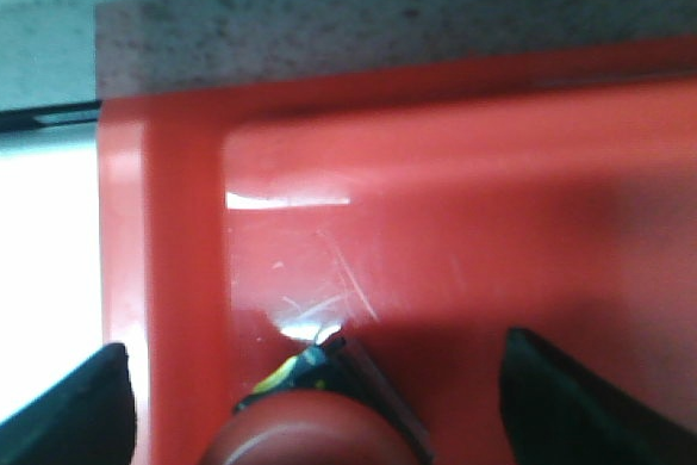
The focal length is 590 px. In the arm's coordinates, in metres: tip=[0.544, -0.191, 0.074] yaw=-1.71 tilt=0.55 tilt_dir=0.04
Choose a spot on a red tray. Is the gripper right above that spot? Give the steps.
Red tray: pixel (471, 223)
Going straight down, the gripper lands at: (326, 382)
Offset right in the picture ≈ 0.035 m
Offset up in the picture ≈ 0.037 m
Picture right, in the arm's axes = (cos(yaw), sin(yaw)) = (cos(-1.71), sin(-1.71)) = (-0.139, -0.990)
Picture up, in the arm's axes = (-sin(yaw), cos(yaw)) = (0.990, -0.139)
Move = offset right * picture right + offset up * picture up = 0.035 * (-0.139, -0.990) + 0.037 * (0.990, -0.139) = (0.032, -0.040) m
Target = tip + move = (0.544, -0.191) + (0.032, -0.040) = (0.576, -0.231) m
Length of the move = sqrt(0.032^2 + (-0.040)^2) = 0.051 m
Lined up (within 0.02 m)? 0.051 >= 0.02, so no
